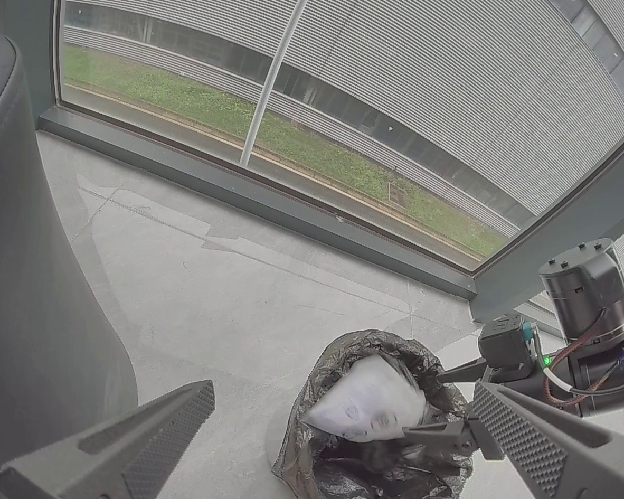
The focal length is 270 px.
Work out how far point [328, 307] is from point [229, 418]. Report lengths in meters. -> 0.303 meters
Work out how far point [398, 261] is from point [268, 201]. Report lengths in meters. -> 0.379 meters
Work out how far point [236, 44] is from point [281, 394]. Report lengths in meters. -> 0.670 meters
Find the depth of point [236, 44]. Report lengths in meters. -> 0.461 meters
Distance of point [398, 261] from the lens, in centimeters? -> 72.5 centimeters
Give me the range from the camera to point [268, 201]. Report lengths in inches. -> 25.9 inches
